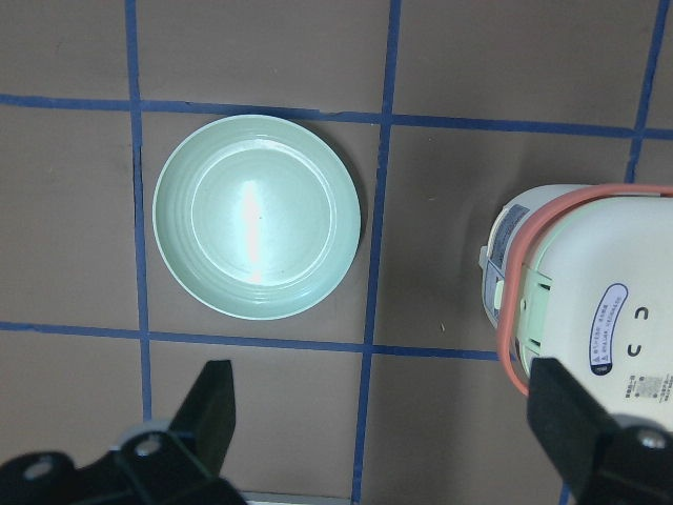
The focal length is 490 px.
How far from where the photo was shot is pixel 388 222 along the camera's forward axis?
491mm

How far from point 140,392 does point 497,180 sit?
0.439 metres

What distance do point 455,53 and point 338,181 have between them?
16.5 centimetres

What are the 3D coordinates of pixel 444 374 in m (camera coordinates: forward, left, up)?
(0.519, -0.110, -0.131)

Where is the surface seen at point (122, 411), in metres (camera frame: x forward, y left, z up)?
(0.535, 0.241, -0.177)

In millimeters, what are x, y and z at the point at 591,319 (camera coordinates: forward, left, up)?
(320, -165, -45)

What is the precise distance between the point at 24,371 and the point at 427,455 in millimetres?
450

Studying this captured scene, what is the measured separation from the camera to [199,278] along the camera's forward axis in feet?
1.636

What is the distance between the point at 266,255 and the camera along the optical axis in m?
0.497

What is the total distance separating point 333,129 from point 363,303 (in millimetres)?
178

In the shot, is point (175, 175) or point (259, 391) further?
point (259, 391)

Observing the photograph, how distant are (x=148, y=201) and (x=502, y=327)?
1.173 ft

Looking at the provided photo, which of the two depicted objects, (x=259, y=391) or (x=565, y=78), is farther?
(x=259, y=391)

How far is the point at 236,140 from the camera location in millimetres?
476

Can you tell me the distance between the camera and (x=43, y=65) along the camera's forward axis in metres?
0.472

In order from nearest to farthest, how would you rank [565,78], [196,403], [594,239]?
[196,403] → [594,239] → [565,78]

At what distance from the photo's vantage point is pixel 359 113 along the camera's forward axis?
1.552ft

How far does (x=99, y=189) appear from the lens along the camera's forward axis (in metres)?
0.492

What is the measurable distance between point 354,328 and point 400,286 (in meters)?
0.065

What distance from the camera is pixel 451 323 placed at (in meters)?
0.508

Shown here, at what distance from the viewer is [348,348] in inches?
20.33

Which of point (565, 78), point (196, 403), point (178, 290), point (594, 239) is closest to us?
point (196, 403)

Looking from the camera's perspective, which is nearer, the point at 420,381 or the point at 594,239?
the point at 594,239
